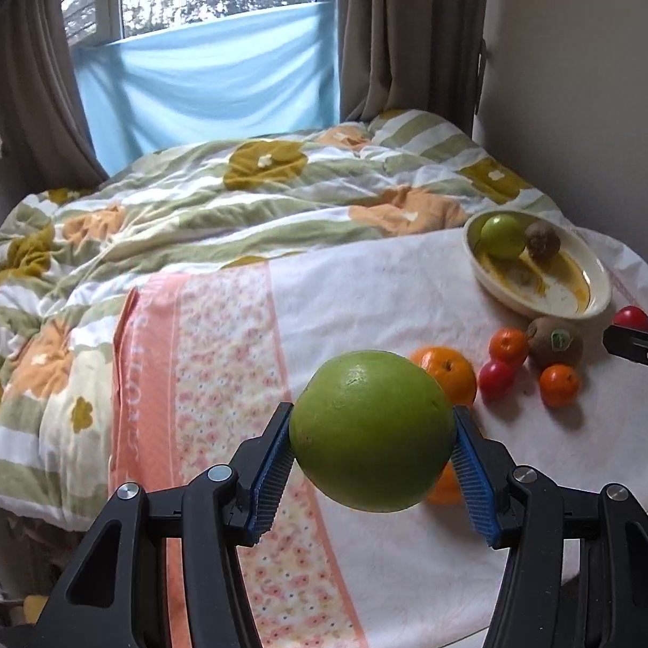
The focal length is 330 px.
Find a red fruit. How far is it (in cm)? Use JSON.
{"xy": [495, 379], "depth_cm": 25.6}
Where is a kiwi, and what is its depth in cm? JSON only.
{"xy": [555, 341], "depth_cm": 26.7}
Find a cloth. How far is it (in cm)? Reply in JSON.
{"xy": [406, 54], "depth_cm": 89.9}
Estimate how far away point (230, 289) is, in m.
0.338
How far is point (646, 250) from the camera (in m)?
0.696
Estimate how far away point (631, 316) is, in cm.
15.6
